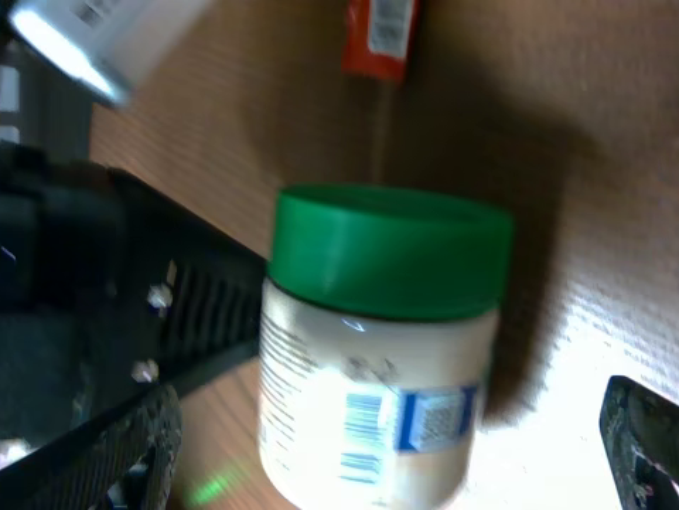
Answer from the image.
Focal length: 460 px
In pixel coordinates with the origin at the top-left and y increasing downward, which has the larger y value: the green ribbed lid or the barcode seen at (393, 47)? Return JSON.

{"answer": "the green ribbed lid"}

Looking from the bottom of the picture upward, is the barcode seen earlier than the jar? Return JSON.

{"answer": "no"}

